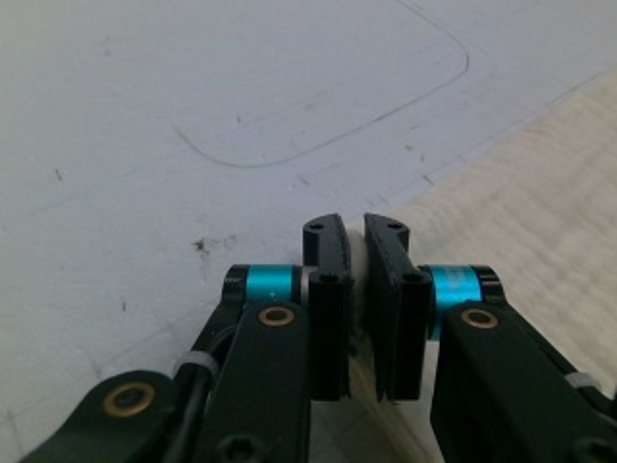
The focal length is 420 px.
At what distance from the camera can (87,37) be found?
190 mm

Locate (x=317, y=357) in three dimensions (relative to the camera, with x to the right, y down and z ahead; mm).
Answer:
(2, 24, 81)

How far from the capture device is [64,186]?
140 millimetres

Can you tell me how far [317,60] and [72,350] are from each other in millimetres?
152

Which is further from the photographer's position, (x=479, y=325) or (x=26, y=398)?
(x=26, y=398)

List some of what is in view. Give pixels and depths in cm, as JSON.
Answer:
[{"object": "cloth", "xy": [577, 211], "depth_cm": 14.9}]

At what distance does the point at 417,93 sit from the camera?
0.183 metres

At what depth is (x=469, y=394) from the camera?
0.204 feet

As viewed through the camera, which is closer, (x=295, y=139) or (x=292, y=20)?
(x=295, y=139)

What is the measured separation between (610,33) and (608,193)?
0.130 m

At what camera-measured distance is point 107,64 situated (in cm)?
17.9

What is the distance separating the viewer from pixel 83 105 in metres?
0.164

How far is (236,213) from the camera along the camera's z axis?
0.138 meters

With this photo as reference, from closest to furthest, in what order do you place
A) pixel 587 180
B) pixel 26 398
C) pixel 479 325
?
pixel 479 325
pixel 26 398
pixel 587 180

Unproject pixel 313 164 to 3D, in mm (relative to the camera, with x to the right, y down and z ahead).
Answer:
(2, -24, 153)

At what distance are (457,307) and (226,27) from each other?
183 mm

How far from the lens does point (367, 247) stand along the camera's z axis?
9.8cm

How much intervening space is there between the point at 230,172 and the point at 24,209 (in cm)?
6.7
